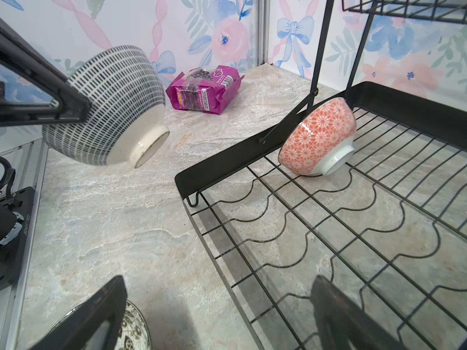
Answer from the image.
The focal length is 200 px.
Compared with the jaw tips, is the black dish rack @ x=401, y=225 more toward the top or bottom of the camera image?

top

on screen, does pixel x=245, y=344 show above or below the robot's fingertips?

below

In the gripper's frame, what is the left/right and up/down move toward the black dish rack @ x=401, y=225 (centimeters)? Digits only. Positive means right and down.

+23.3, +8.0

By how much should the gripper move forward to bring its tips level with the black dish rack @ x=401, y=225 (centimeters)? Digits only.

14.0

